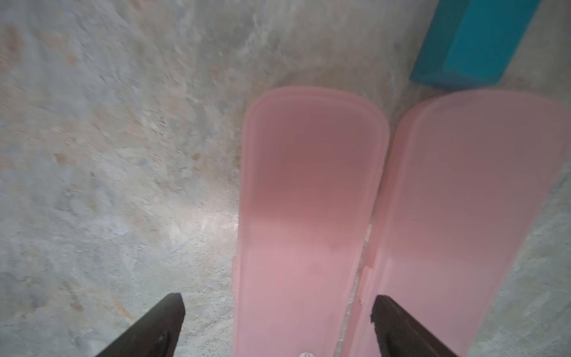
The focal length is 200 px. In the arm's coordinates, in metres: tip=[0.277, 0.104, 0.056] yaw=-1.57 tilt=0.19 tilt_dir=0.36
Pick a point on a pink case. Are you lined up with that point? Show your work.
Pink case: at (316, 135)
Where the gripper would land: (283, 247)
Gap right in the picture ≈ 0.017 m
Gap up in the picture ≈ 0.070 m
Picture right, in the arm's axes = (cos(yaw), sin(yaw)) = (cos(-1.57), sin(-1.57)) = (0.001, -1.000)
Picture up, in the arm's axes = (-sin(yaw), cos(yaw)) = (1.000, 0.001)
Move = gap right × picture right + gap up × picture up = 0.017 × (0.001, -1.000) + 0.070 × (1.000, 0.001) = (0.070, -0.017) m
Goal = tip + move = (0.277, 0.104) + (0.070, -0.017) = (0.347, 0.087) m
Distance to move = √(0.070² + (-0.017)²) = 0.072 m
Lined up (within 0.02 m)? 0.072 ≥ 0.02, so no
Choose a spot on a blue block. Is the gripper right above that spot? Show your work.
Blue block: at (476, 30)
Where the gripper would land: (283, 247)
Gap right in the picture ≈ 0.074 m
Gap up in the picture ≈ 0.109 m
Picture right, in the arm's axes = (cos(yaw), sin(yaw)) = (cos(-1.57), sin(-1.57)) = (0.001, -1.000)
Picture up, in the arm's axes = (-sin(yaw), cos(yaw)) = (1.000, 0.001)
Move = gap right × picture right + gap up × picture up = 0.074 × (0.001, -1.000) + 0.109 × (1.000, 0.001) = (0.109, -0.074) m
Goal = tip + move = (0.277, 0.104) + (0.109, -0.074) = (0.386, 0.030) m
Distance to move = √(0.109² + (-0.074)²) = 0.132 m
Lined up (within 0.02 m)? 0.132 ≥ 0.02, so no
